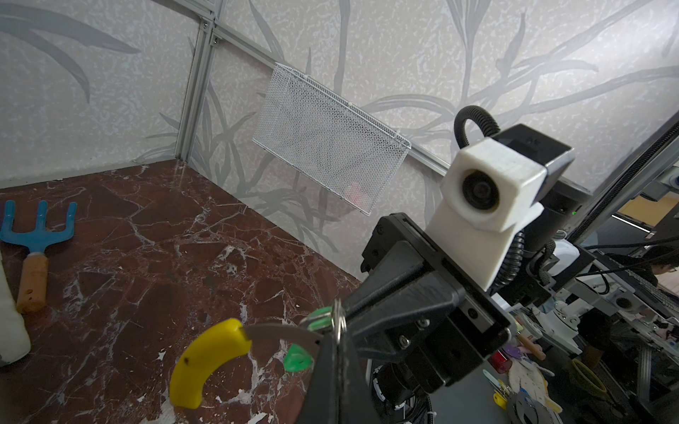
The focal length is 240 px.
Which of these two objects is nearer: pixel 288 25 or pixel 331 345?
pixel 331 345

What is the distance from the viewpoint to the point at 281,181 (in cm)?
73.2

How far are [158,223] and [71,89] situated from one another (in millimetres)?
282

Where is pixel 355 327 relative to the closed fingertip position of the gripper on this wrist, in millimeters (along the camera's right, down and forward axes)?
(9, 4, 25)

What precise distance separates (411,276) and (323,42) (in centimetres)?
62.2

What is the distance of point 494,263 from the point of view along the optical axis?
13.5 centimetres

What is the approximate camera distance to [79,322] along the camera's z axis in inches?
12.57

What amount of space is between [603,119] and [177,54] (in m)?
0.995

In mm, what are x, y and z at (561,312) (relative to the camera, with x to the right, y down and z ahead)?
(980, 417, 1045)

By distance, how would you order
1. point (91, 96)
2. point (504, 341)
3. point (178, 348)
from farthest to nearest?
point (91, 96) > point (178, 348) > point (504, 341)

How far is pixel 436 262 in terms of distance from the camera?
154 mm

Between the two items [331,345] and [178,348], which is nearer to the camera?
[331,345]

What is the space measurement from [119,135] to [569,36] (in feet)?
3.334

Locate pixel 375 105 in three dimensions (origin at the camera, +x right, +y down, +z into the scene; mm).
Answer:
(94, -252, 606)

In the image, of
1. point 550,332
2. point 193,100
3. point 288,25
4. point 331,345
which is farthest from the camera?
point 550,332

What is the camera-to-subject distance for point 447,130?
0.582m

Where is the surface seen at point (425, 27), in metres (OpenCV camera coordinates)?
(0.195, -0.383, 0.532)

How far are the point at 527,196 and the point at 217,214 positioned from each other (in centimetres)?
64.7

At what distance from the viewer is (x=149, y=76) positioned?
575 mm

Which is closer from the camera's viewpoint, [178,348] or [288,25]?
[178,348]

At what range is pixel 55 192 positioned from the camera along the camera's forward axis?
442 millimetres

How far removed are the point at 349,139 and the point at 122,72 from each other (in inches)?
20.52

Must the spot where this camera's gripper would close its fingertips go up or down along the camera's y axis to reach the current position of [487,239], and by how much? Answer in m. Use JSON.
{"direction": "up", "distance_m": 0.036}

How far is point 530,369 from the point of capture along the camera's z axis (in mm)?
706

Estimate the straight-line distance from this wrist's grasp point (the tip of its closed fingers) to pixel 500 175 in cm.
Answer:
9.4

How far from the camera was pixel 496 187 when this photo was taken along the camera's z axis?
105 mm

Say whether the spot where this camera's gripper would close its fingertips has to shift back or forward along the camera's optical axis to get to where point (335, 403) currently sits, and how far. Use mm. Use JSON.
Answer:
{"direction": "back", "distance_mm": 29}
